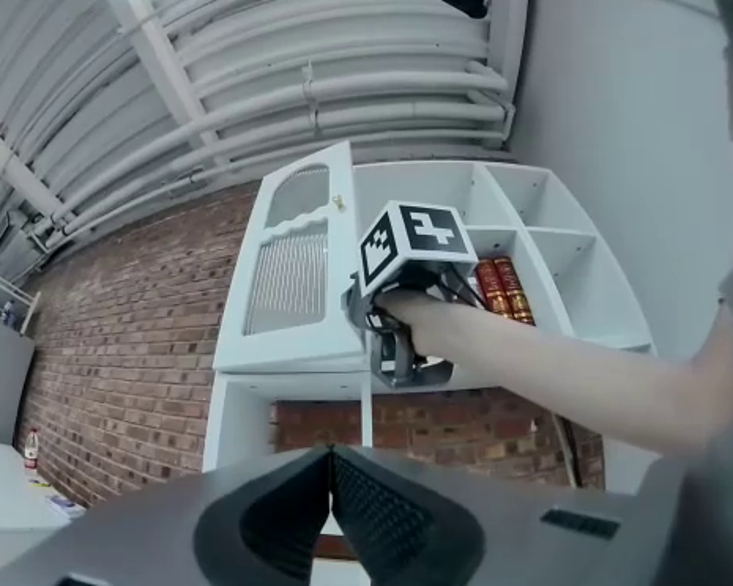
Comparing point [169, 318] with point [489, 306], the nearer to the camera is point [489, 306].
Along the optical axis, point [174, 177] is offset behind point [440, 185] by 39.9 cm.
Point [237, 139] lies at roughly 110.3 cm from the camera.
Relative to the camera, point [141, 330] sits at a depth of 79.1 cm.
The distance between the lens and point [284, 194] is 67.1 cm.
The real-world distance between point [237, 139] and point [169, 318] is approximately 102.7 cm.
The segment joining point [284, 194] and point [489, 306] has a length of 62.8 cm.
